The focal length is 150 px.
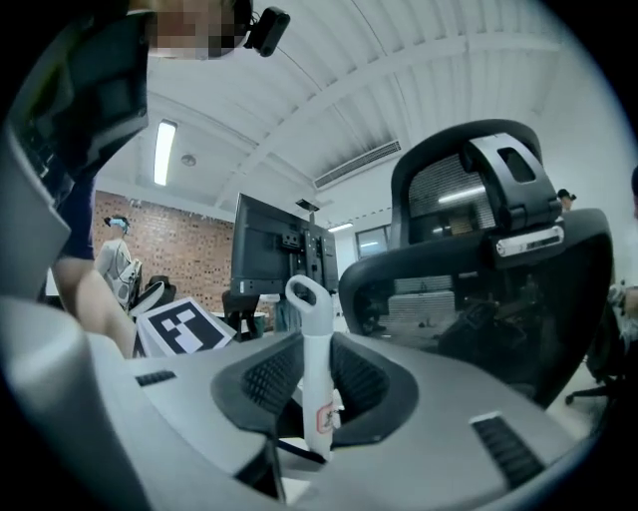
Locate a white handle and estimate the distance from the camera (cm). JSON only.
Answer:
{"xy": [314, 338], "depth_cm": 9.3}

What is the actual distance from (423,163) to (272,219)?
1077 mm

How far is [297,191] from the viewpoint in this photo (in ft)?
9.454

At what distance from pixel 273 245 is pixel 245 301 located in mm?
1107

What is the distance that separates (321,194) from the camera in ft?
8.207

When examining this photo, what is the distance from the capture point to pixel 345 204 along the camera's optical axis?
3.373 m

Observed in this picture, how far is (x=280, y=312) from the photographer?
6.029ft

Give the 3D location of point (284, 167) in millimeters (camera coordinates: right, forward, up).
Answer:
(-525, 2213, 1385)

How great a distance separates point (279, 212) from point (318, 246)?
465mm

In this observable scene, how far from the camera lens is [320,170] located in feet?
7.708

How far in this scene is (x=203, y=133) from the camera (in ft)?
4.356

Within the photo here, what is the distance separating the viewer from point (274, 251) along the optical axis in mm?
1081

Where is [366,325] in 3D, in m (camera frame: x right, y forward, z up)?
(0.081, 0.225, -0.120)

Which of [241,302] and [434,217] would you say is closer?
[434,217]

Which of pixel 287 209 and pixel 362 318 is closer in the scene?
pixel 362 318

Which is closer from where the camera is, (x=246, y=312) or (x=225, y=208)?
(x=246, y=312)

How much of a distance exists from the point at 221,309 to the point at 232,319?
1.343m

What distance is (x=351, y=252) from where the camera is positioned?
447.5 cm
